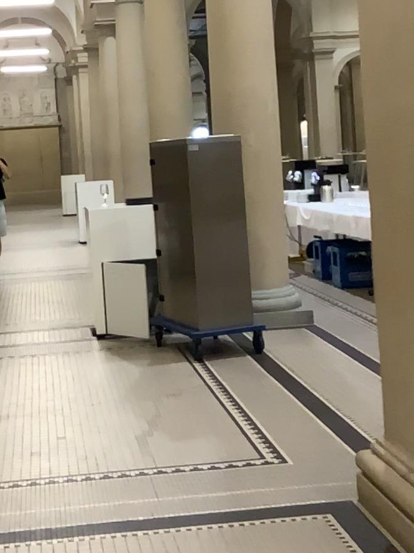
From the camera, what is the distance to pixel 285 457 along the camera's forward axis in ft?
15.0

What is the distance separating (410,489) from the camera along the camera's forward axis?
3545mm

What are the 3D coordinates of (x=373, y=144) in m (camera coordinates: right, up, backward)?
(0.58, 0.46, -3.52)

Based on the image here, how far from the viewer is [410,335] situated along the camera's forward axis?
3.57m

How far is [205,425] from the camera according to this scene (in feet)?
16.6

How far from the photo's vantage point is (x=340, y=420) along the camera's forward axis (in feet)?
16.7

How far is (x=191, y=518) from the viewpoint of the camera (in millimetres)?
3909

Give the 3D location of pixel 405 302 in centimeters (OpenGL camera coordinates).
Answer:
(68, -9, -356)

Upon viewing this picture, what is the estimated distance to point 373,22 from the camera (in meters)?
3.38

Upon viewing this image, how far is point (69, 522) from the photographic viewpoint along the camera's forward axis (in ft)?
12.8

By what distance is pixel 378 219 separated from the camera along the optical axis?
360cm
